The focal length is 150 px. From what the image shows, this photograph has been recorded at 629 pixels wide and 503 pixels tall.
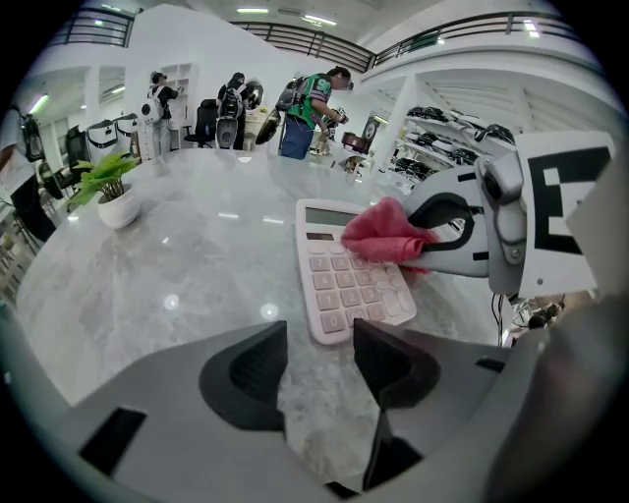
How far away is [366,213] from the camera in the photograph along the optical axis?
0.138 m

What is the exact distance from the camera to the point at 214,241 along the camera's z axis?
0.143 meters

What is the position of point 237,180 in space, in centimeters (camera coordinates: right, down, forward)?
(-16.2, -14.1, 26.0)

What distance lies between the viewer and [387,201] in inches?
4.99

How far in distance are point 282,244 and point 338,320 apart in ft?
0.344

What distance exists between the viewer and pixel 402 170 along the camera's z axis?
1898 mm

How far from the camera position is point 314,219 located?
16.2cm

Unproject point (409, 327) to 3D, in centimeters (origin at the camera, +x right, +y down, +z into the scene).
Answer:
(9.7, 8.3, 13.5)

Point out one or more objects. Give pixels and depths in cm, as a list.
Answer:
- cloth (382, 237): 13.2 cm
- calculator (344, 286): 12.7 cm

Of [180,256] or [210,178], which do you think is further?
[210,178]

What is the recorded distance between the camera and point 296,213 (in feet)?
0.523

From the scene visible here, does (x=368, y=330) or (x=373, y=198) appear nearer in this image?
(x=368, y=330)

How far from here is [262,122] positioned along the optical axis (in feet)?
7.081

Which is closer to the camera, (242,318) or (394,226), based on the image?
(242,318)

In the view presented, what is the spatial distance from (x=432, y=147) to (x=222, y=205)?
91.78 inches

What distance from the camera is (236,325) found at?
0.096 m

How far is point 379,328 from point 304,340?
59mm

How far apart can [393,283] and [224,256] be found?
0.581 feet
